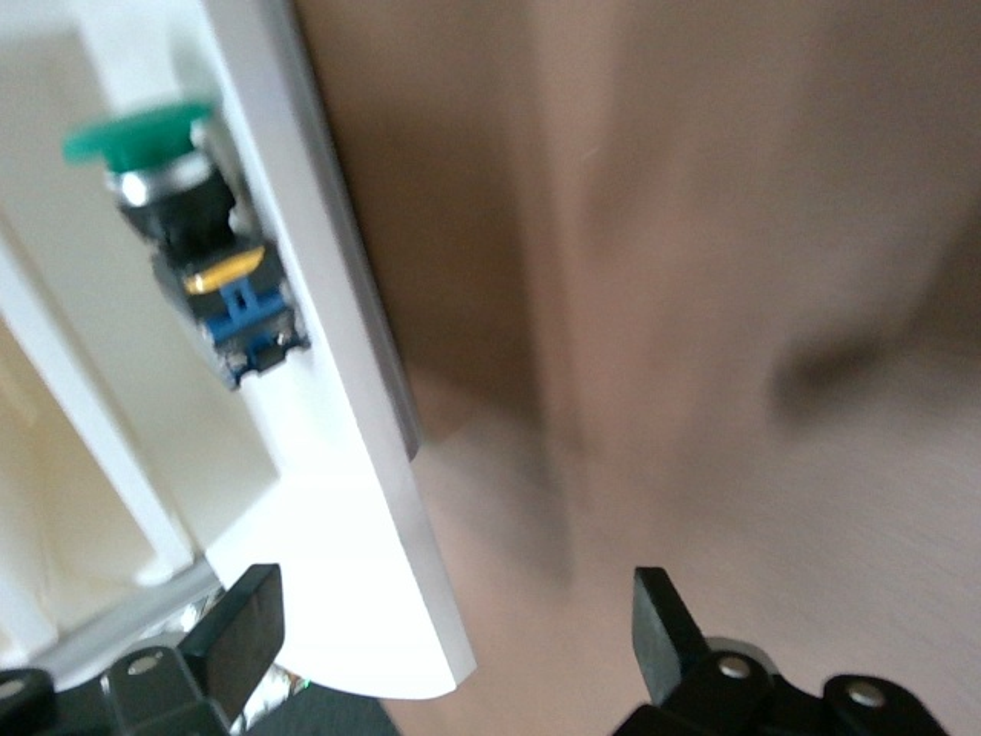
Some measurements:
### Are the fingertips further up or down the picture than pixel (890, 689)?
up

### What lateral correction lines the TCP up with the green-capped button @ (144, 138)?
left: 107 millimeters

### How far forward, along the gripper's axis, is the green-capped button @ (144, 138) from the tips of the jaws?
~45 millimeters

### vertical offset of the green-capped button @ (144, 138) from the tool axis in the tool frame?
up: 138 millimeters

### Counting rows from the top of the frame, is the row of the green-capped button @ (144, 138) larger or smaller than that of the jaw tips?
smaller

